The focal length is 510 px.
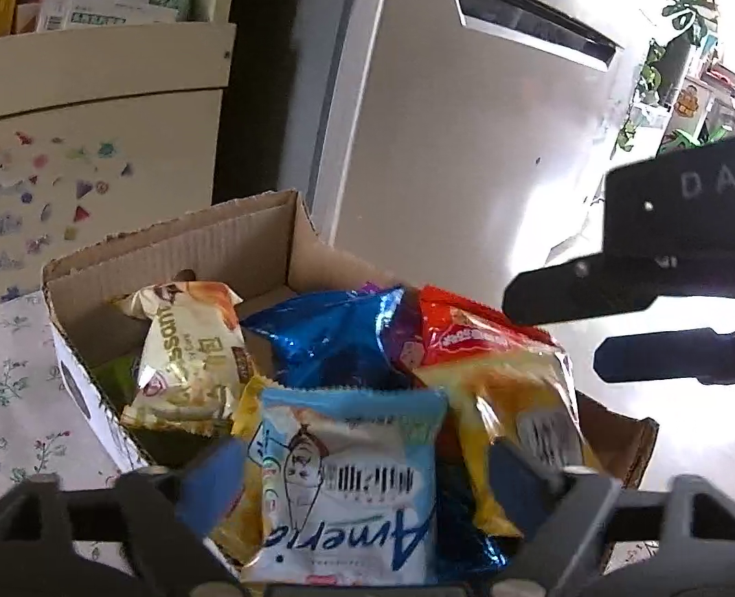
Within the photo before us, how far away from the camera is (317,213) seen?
0.46 meters

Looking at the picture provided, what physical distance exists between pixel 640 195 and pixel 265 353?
0.19 metres

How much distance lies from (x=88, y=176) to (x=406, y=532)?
1.131 feet

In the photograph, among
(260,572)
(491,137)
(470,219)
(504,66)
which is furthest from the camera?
(470,219)

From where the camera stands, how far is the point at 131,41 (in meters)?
0.32

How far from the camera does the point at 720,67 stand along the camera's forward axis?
319.9 centimetres

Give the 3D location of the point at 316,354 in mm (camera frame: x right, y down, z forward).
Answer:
(-24, 25, 234)

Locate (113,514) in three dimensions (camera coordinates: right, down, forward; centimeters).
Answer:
(-4.8, 4.0, 8.1)

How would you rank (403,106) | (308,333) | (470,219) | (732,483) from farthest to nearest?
1. (732,483)
2. (470,219)
3. (403,106)
4. (308,333)

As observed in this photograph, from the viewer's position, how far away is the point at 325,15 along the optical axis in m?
0.41

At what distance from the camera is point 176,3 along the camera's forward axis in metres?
0.35

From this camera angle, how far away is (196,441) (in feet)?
0.69

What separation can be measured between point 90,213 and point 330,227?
20.9cm

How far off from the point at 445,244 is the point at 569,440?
1.409 feet

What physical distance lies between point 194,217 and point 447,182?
30.5cm

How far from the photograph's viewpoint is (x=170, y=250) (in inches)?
11.69

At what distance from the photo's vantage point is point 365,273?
0.34 m

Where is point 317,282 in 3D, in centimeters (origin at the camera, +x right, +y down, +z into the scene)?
(-3.7, -1.2, 37.5)

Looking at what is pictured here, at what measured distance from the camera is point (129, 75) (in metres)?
0.33

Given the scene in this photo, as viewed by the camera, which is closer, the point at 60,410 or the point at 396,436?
the point at 396,436

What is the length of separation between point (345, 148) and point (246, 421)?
282mm

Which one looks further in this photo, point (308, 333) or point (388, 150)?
point (388, 150)

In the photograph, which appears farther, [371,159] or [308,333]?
[371,159]
